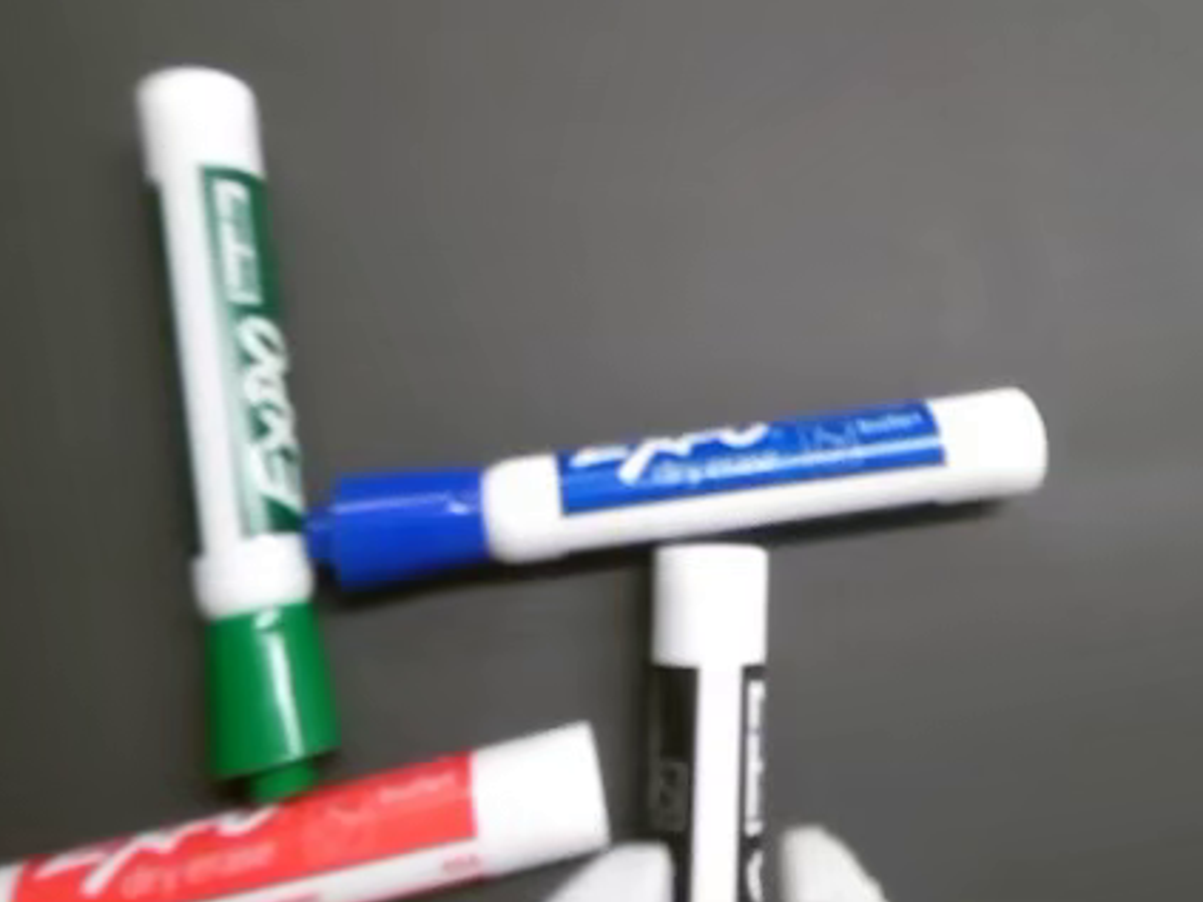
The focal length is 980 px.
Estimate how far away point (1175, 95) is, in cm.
20.6
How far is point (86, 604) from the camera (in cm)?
16.2
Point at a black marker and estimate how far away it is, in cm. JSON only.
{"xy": [706, 763], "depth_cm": 15.0}
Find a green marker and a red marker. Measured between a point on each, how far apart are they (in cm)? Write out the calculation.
Green marker: at (240, 411), depth ≈ 15.8 cm
Red marker: at (197, 880), depth ≈ 14.3 cm
Offset across the image ≈ 6.7 cm
Depth offset = 15.8 − 14.3 = 1.5 cm
Distance = √(offset across the image² + depth offset²) = √(6.7² + 1.5²) = 6.9 cm
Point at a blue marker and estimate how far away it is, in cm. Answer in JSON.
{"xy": [683, 482], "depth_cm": 15.8}
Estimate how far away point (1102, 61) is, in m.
0.207
